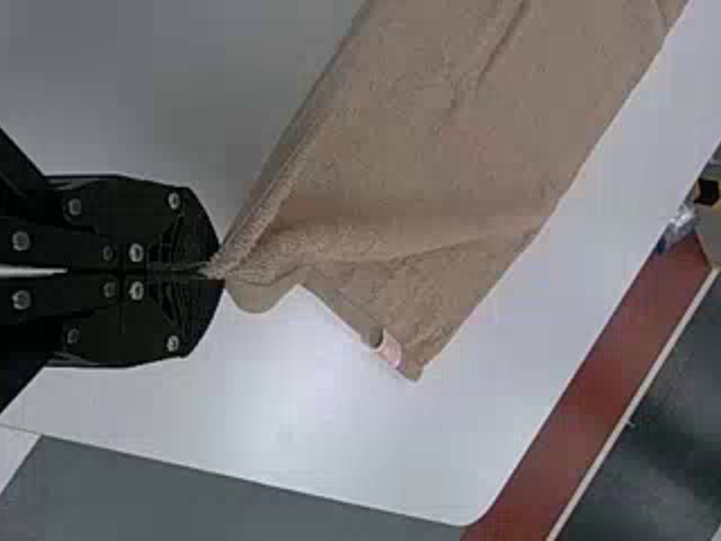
point [402, 479] depth estimate:
45.6 cm.
depth at point [618, 357]:
239.9 cm.
point [618, 357] to point [575, 334] dist:
217.9 cm.
camera depth of point [55, 50]:
22.7 cm.
